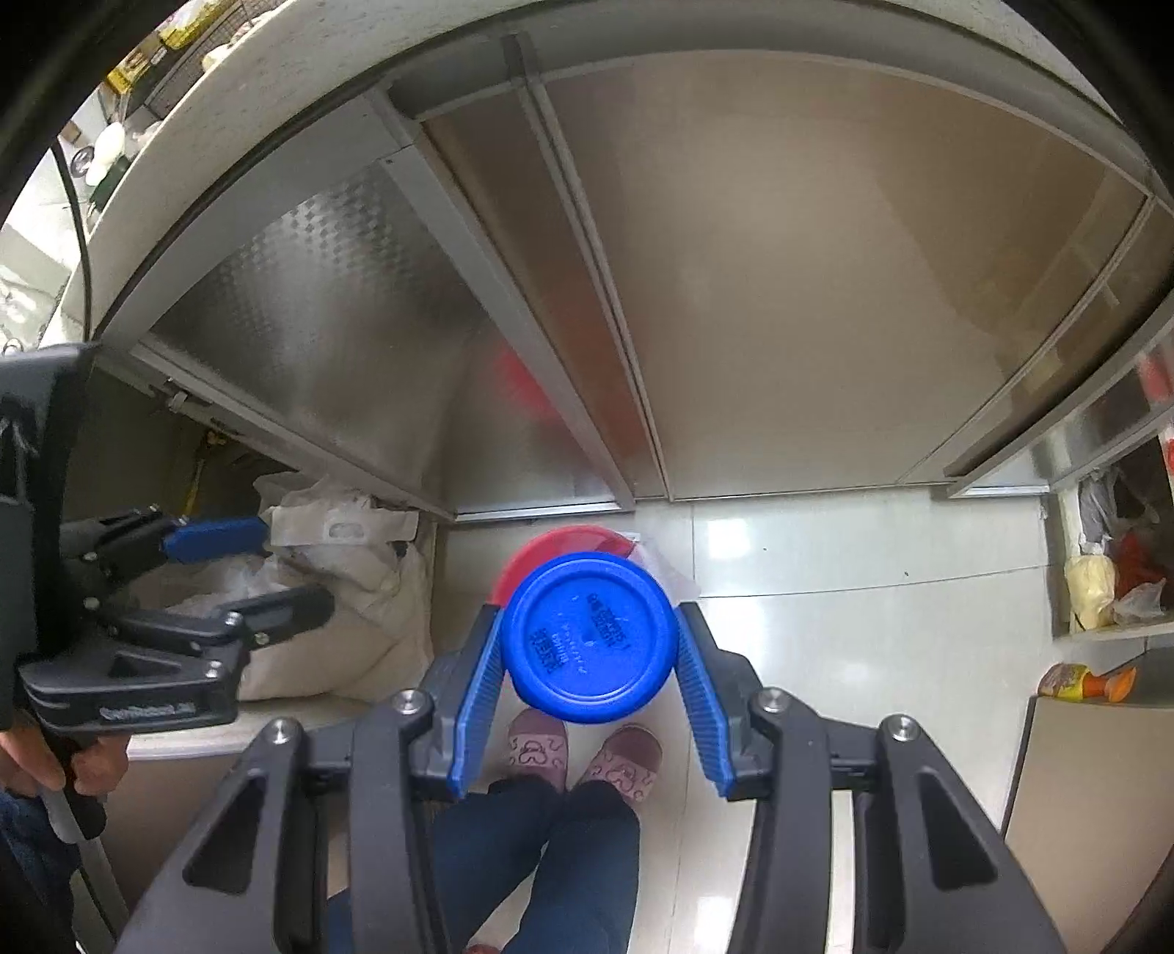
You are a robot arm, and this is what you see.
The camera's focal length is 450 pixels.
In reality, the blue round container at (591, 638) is 0.04 meters wide.
